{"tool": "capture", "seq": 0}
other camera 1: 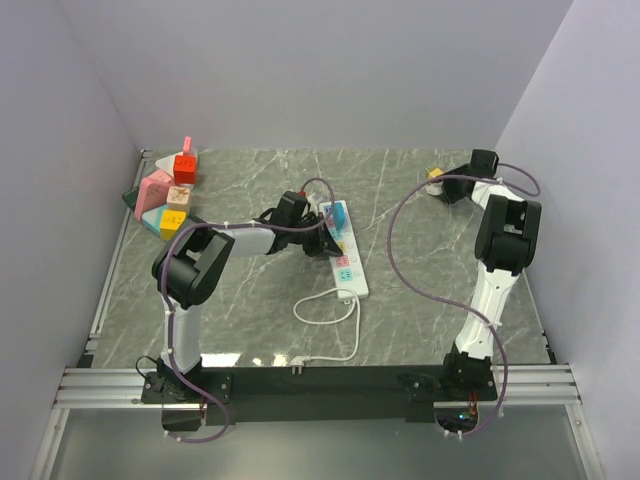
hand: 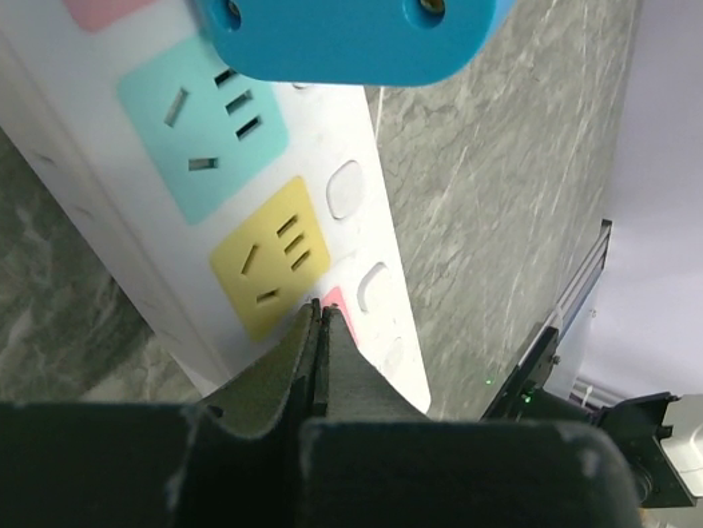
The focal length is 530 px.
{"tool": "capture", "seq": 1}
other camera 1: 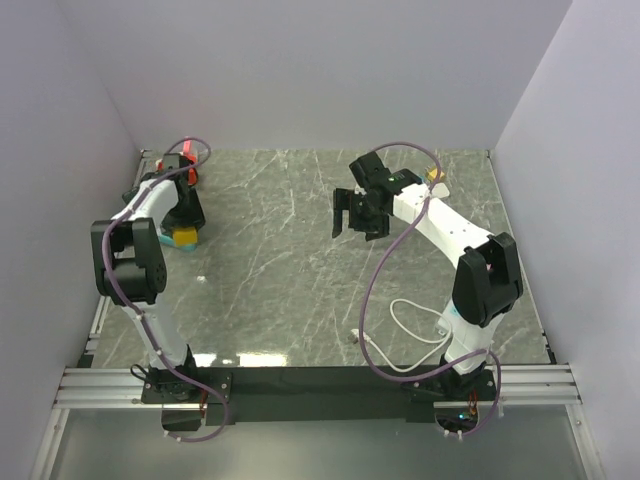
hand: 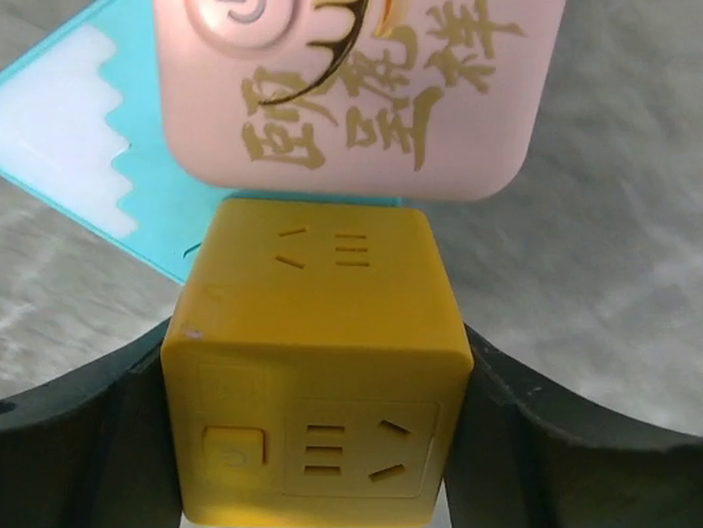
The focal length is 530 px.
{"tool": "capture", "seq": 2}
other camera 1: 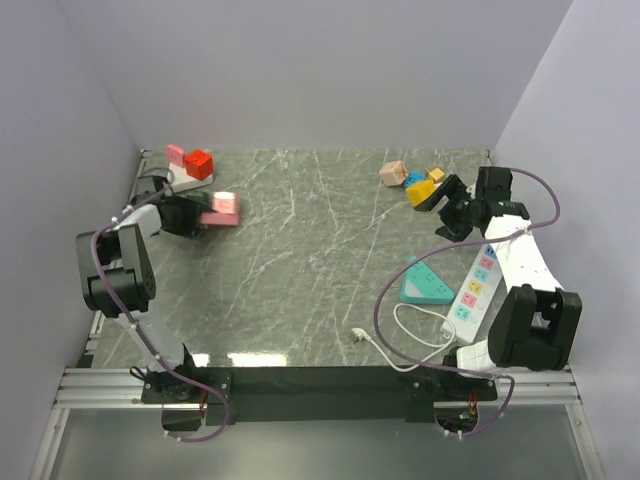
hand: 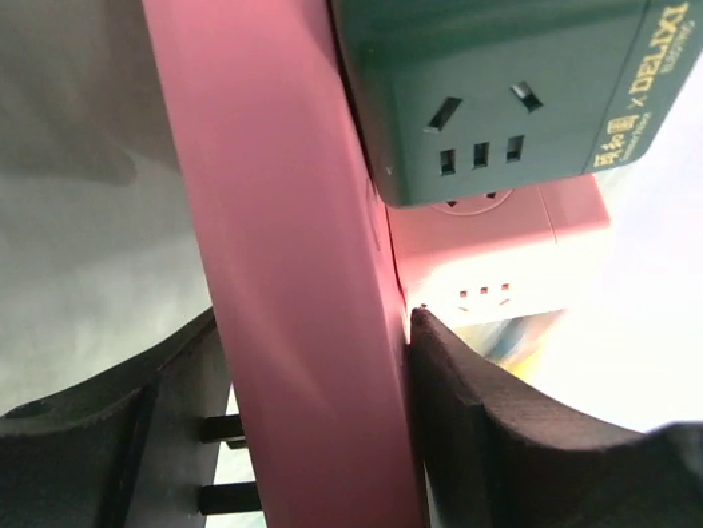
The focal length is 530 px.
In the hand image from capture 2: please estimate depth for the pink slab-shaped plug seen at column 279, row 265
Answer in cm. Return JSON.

{"value_cm": 9.2}

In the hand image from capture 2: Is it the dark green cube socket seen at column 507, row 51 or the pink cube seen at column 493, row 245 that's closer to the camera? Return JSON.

{"value": "dark green cube socket"}

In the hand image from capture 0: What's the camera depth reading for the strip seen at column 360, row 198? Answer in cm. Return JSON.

{"value_cm": 15.8}

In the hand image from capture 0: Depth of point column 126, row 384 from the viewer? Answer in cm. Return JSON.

{"value_cm": 14.7}

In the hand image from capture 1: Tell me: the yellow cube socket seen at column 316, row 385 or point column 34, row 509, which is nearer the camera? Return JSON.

{"value": "point column 34, row 509"}

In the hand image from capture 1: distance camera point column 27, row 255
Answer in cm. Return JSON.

{"value_cm": 21.3}

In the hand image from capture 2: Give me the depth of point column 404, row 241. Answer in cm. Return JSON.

{"value_cm": 15.6}

